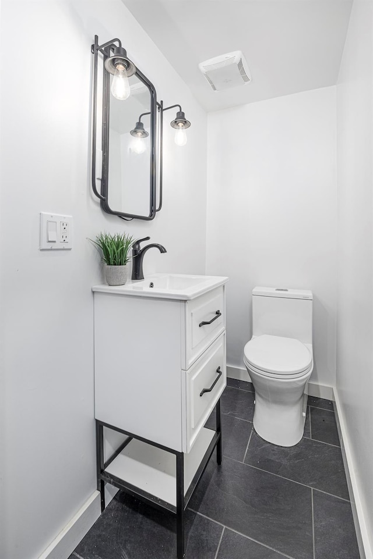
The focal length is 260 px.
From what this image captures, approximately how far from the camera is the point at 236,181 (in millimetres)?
2232

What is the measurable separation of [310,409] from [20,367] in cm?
187

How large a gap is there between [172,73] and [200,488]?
7.88ft

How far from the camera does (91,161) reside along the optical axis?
107cm

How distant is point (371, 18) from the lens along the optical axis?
0.96 m

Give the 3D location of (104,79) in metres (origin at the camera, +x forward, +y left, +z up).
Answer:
(1.11, 0.35, 0.84)

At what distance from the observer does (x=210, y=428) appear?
164cm

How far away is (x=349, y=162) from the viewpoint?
1451 millimetres

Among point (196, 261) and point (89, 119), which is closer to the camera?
point (89, 119)

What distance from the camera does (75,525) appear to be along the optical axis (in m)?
1.01

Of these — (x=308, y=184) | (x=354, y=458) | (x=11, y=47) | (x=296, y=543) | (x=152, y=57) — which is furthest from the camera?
(x=308, y=184)

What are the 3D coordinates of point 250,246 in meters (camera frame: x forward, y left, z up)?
(2.21, -0.54, 0.27)

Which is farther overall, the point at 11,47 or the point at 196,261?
the point at 196,261

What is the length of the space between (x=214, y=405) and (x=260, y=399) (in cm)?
56

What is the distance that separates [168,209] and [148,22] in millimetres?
958

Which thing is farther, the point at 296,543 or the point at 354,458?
the point at 354,458

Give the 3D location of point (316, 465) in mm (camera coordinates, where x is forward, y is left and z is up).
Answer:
(1390, -684, -984)

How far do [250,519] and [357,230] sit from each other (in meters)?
1.37

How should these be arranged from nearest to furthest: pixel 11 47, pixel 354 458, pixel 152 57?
1. pixel 11 47
2. pixel 354 458
3. pixel 152 57

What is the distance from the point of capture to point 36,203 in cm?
86

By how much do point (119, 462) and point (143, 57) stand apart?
2.05 meters

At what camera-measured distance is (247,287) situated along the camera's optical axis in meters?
2.23

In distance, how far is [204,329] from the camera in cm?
110
